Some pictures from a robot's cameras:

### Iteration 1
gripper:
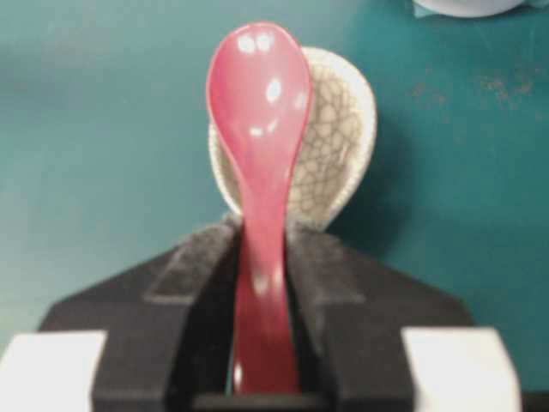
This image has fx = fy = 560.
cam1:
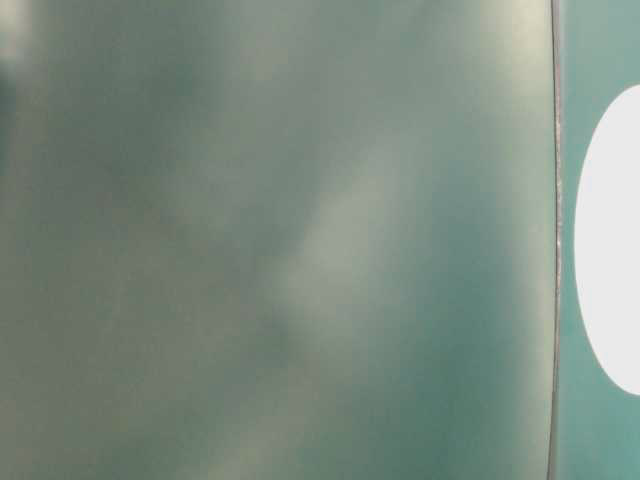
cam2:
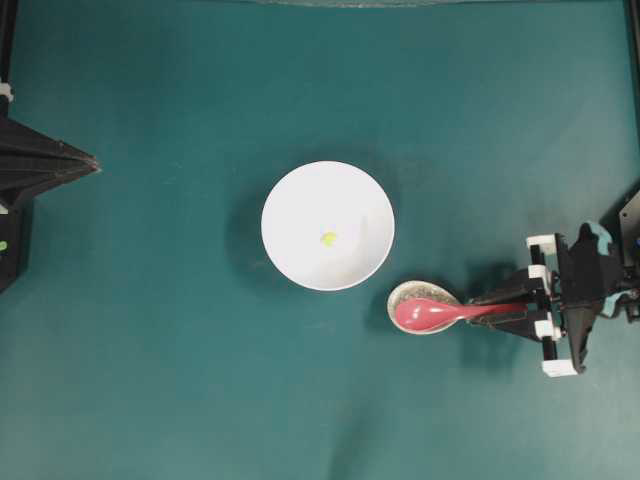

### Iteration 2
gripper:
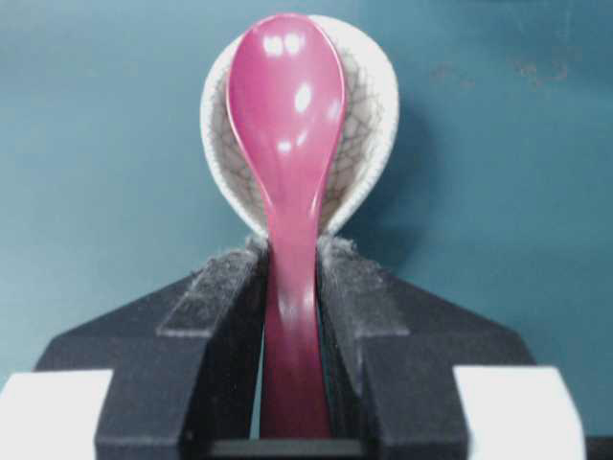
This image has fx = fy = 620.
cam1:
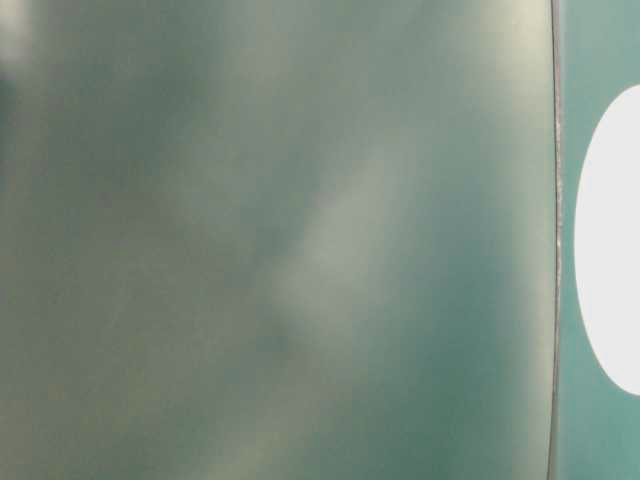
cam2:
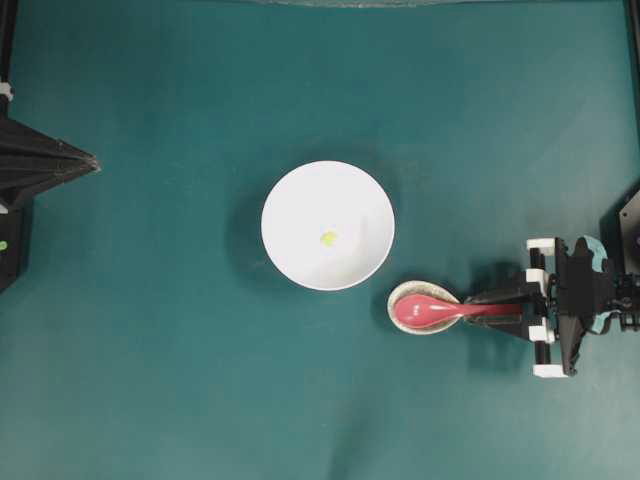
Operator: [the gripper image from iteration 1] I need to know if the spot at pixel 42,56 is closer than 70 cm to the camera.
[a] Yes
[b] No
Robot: a
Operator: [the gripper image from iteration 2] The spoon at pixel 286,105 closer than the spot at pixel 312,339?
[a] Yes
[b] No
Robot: b
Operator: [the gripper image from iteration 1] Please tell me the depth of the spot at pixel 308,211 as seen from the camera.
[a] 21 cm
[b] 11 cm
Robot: a
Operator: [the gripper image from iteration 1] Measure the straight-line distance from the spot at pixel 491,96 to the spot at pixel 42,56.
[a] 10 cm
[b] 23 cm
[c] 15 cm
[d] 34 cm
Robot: b
